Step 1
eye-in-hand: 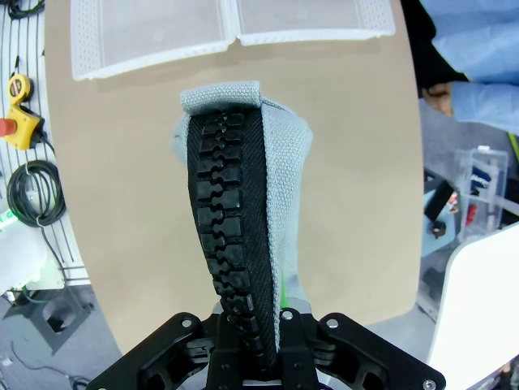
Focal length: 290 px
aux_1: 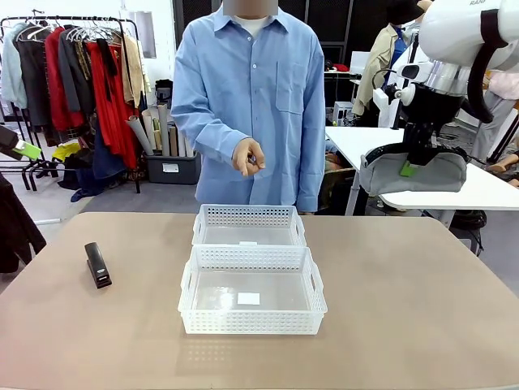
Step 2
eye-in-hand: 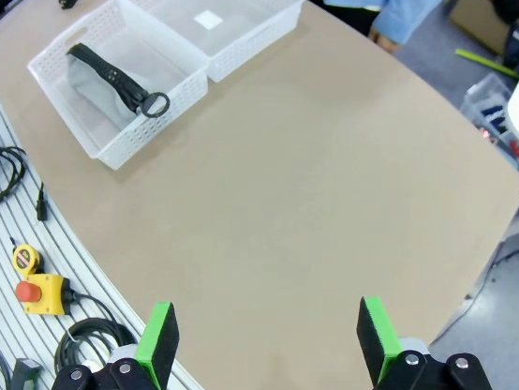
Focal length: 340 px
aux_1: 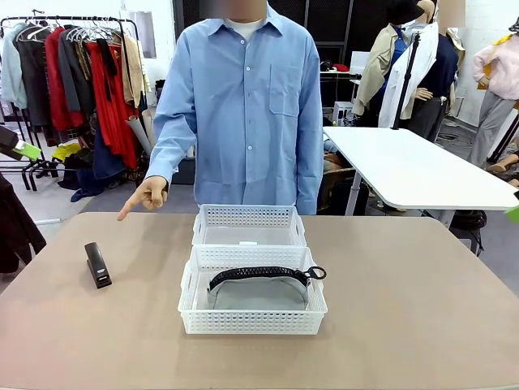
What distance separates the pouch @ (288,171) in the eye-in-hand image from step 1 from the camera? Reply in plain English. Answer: 9.5 cm or so.
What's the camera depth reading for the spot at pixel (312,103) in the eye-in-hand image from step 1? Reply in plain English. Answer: The spot at pixel (312,103) in the eye-in-hand image from step 1 sits about 40.8 cm away.
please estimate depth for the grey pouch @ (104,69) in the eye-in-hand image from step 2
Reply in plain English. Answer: 43.6 cm or so.
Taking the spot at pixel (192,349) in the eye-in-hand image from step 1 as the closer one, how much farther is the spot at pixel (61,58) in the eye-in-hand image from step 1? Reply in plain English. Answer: Around 25.7 cm deeper.
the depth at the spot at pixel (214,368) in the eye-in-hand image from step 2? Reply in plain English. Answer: Approximately 39.8 cm.
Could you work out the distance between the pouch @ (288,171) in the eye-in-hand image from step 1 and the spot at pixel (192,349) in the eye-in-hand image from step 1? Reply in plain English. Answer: Just about 7.4 cm.
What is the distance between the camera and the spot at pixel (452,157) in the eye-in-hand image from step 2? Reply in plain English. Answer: Looks like 49.0 cm.
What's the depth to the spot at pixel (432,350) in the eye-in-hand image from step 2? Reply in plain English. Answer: About 121.0 cm.
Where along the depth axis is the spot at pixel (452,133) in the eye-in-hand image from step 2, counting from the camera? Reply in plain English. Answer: It's 50.5 cm away.
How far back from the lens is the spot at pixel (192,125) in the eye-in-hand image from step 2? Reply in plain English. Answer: Roughly 51.3 cm from the viewpoint.
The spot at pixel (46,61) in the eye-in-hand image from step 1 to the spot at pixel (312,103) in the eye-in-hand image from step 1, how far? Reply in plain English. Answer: Best guess: 43.8 cm.
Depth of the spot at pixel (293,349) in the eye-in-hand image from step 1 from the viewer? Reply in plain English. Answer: Estimated at 8.4 cm.
